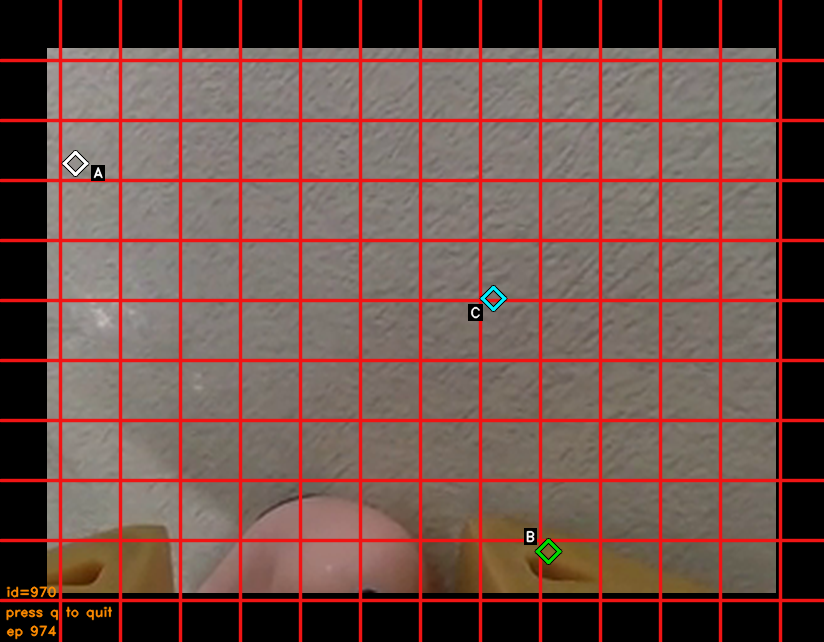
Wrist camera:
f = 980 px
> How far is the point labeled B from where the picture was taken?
about 87 mm
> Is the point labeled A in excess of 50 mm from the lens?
yes
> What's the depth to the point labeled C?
about 89 mm
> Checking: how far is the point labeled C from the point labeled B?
about 22 mm
